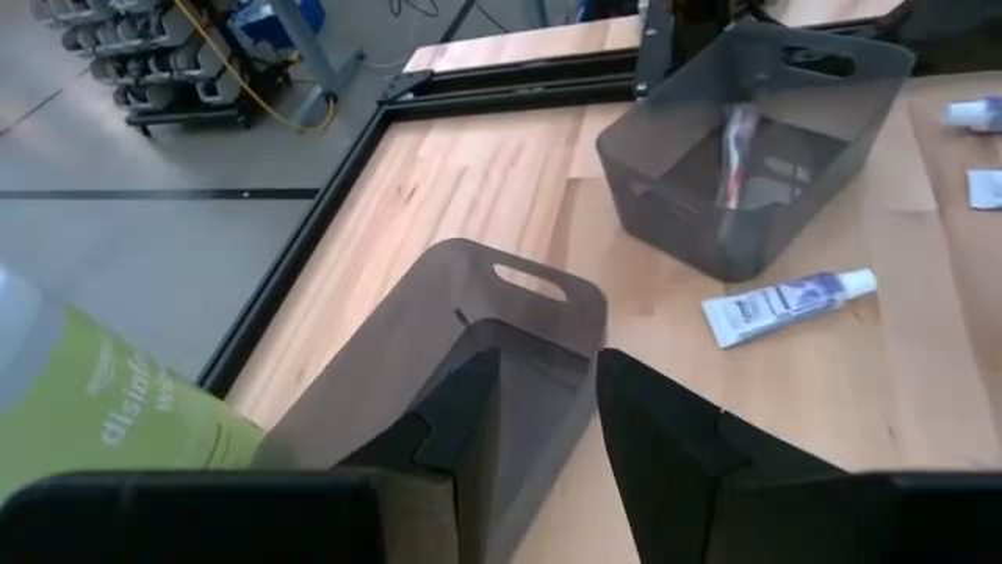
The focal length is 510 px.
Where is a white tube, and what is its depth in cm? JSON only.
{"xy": [749, 314], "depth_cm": 33.3}
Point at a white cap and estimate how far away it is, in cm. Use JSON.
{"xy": [857, 281], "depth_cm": 31.7}
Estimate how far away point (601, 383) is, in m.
0.10
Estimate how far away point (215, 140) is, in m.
2.79
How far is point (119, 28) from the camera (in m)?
2.47
